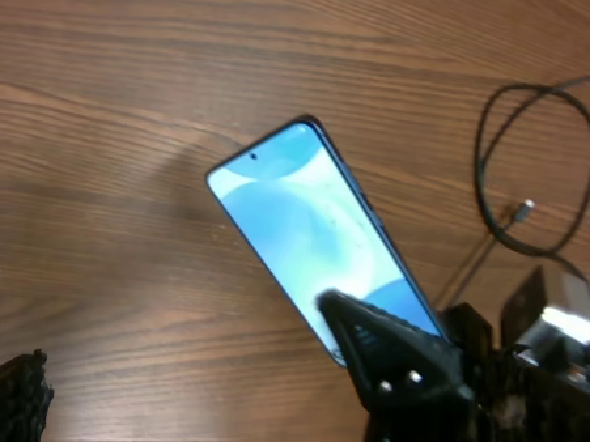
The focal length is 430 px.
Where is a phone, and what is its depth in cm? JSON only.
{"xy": [288, 194], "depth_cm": 22.0}
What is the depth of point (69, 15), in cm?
32.2
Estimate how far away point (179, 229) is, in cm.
36.7
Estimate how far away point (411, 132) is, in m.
0.422
